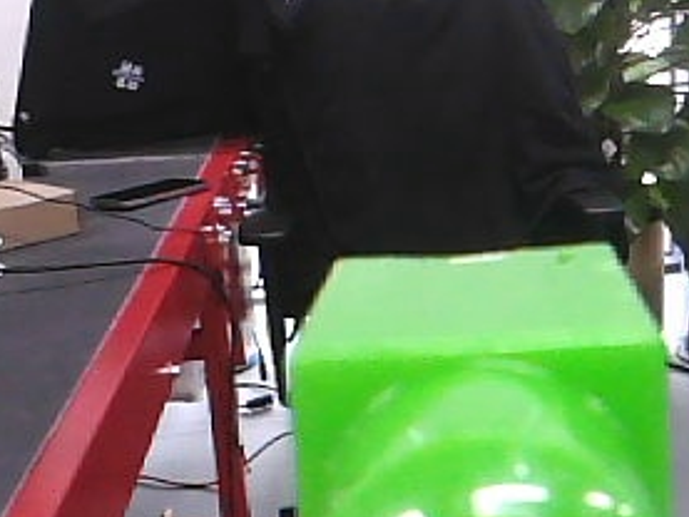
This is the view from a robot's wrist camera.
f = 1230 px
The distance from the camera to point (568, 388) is 0.10 m.
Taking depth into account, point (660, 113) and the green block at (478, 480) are 2.66 m apart.
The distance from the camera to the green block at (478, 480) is 0.09 m.
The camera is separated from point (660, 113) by 2.64 m.
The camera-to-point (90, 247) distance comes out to 1.50 m.
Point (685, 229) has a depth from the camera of 2.80 m.
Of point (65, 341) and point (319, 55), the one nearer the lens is point (65, 341).
